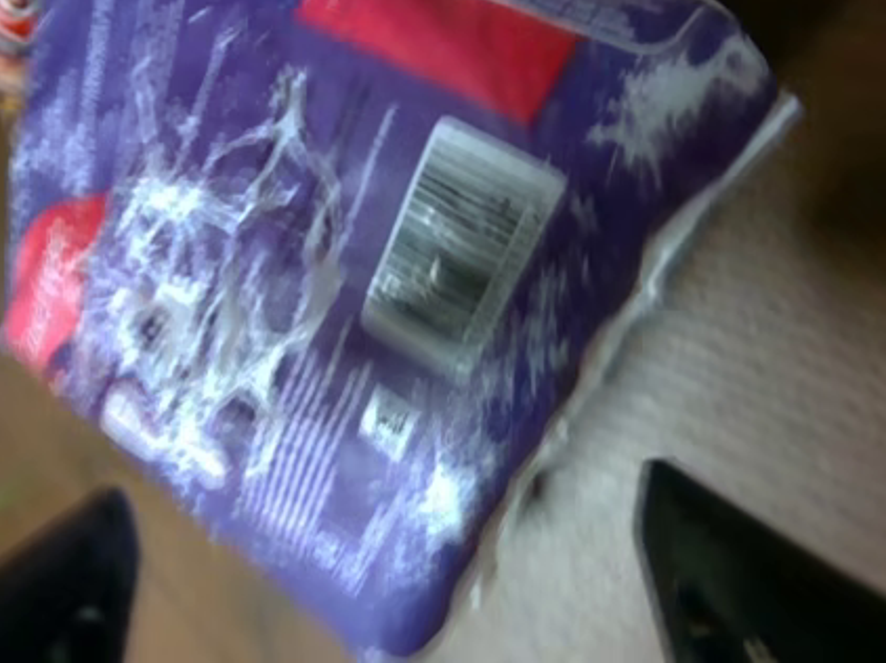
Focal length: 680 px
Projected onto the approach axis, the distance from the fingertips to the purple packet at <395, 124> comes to 0.015 metres.
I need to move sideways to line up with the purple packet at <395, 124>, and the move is 0.004 metres right.
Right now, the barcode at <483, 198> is 0.049 metres from the gripper tips.
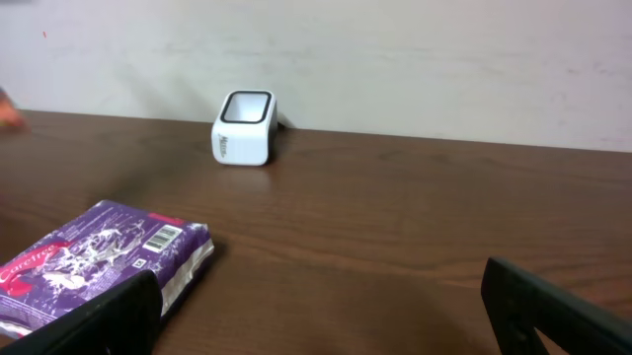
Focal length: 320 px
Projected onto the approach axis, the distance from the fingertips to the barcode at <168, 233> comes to 0.162 metres.
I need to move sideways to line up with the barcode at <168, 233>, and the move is 0.128 metres left.
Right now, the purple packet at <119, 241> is 0.235 metres from the gripper tips.
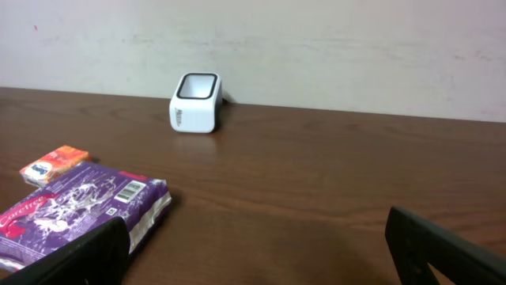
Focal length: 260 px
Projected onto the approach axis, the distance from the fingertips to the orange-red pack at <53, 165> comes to 0.244 metres.
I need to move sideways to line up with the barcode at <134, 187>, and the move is 0.128 metres left.
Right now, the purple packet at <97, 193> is 0.234 metres from the gripper tips.
